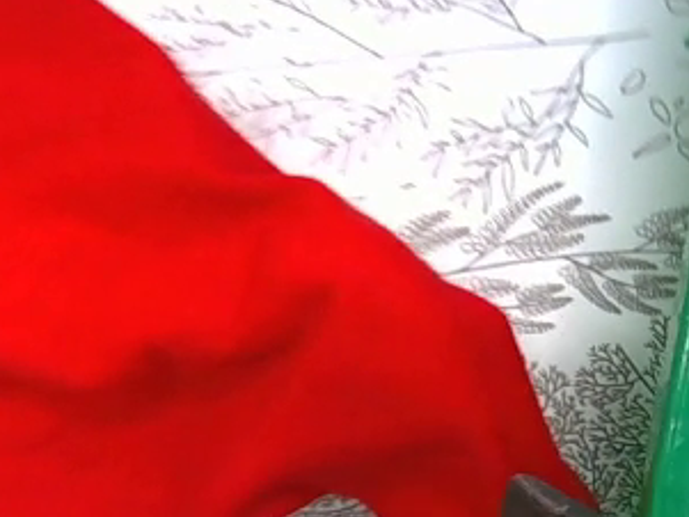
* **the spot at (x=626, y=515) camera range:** 23 cm
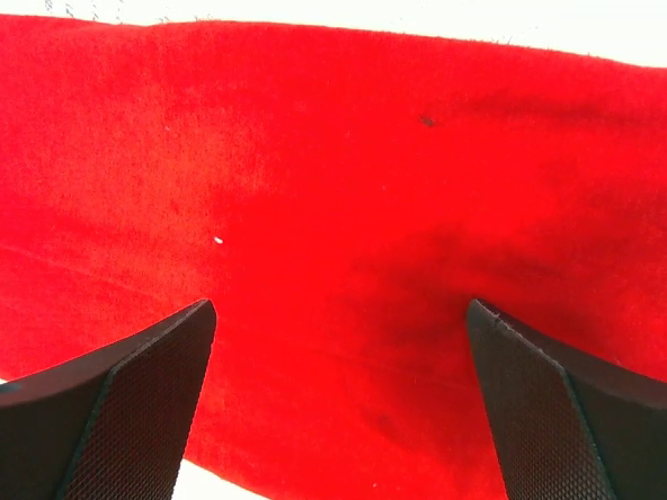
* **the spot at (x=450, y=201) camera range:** 14 cm
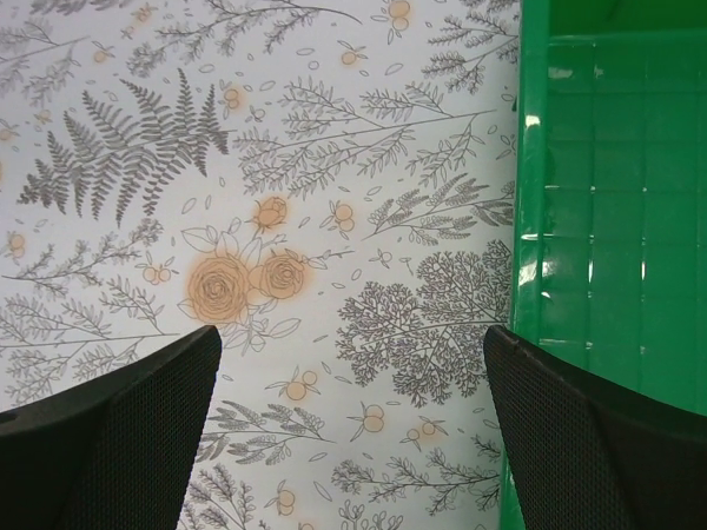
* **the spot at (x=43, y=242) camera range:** 31 cm
